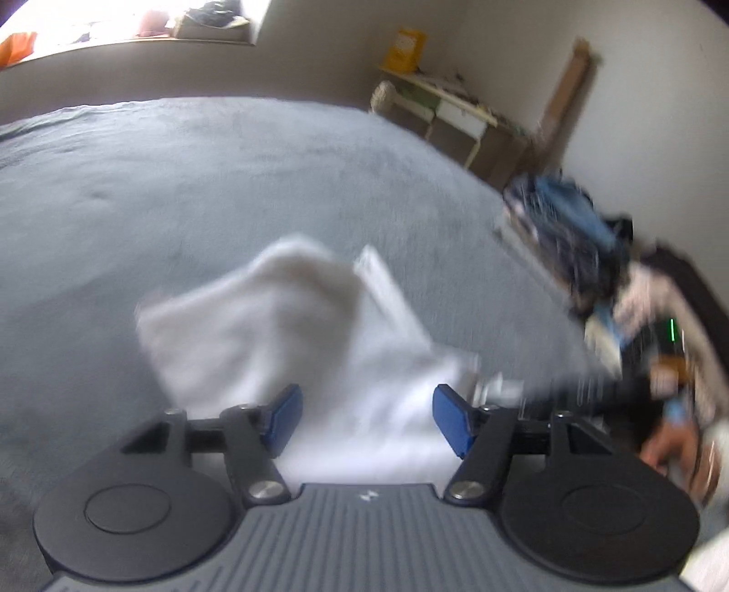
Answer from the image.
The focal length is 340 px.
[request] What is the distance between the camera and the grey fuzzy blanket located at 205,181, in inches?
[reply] 16.1
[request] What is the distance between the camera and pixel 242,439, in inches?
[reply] 3.1
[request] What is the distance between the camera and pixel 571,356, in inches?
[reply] 17.6
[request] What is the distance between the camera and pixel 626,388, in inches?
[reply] 6.7
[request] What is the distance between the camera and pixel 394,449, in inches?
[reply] 8.7
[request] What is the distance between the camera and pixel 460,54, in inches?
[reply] 63.7
